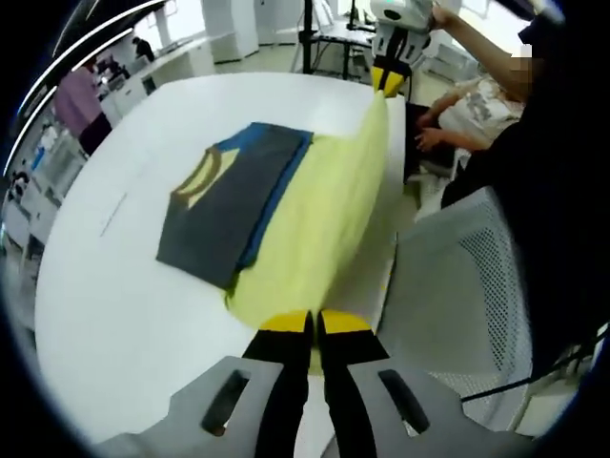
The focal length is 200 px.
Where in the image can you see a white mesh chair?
[457, 276]

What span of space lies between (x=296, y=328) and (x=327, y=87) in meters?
0.628

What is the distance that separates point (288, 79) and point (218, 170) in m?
0.442

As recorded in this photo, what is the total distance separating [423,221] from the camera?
0.265m

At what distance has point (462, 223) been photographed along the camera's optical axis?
0.195 metres

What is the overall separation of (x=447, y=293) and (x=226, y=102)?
0.663 metres

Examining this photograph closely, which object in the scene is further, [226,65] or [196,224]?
[226,65]

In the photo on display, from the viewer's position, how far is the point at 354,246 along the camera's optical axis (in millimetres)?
147

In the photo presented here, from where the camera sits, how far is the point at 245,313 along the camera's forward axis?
22.7cm

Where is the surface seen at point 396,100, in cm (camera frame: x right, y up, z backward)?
(24.8, 37.2, -49.0)

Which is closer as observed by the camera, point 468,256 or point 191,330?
point 468,256

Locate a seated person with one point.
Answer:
(477, 105)

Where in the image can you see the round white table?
(114, 286)

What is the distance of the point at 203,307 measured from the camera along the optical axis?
0.227m

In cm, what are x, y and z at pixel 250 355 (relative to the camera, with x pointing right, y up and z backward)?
(-2.6, -5.3, -6.6)

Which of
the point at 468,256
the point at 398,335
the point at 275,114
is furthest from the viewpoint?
the point at 275,114

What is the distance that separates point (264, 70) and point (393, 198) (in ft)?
11.018

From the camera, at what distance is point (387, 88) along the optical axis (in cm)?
24.1

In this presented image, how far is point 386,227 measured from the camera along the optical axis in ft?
0.953

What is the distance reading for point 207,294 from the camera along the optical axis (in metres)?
0.235
